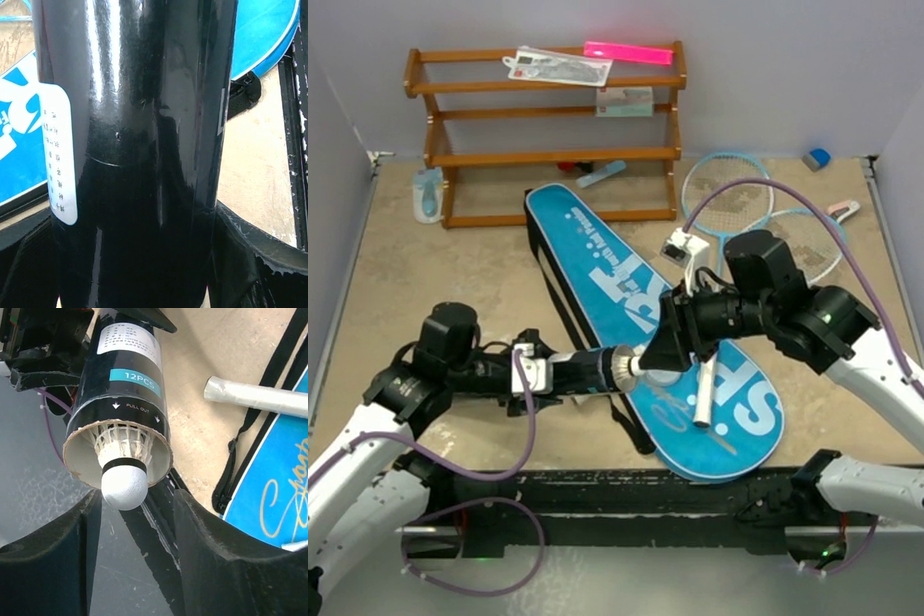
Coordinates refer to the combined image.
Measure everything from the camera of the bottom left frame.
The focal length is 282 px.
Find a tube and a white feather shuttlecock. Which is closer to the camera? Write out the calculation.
Tube: pixel (123, 376), depth ≈ 17.3 cm
White feather shuttlecock: pixel (123, 479), depth ≈ 15.0 cm
Depths: 15.0 < 17.3
Answer: white feather shuttlecock
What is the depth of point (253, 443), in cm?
34.8
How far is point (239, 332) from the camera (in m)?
0.363
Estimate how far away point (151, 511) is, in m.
0.442
